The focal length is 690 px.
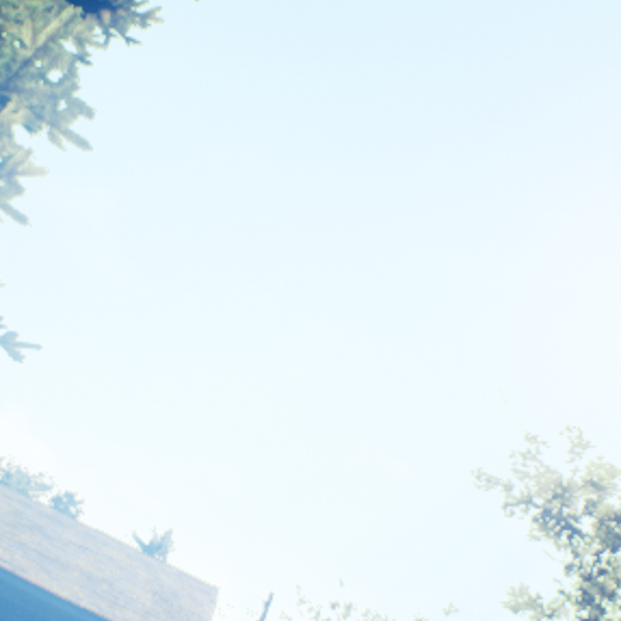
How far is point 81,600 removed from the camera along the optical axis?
7309 millimetres

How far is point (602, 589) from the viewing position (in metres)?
28.3

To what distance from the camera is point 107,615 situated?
7.21 m

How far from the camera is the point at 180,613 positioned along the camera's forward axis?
30.4 ft

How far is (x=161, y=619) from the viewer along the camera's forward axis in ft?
27.2

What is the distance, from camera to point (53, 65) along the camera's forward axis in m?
7.67
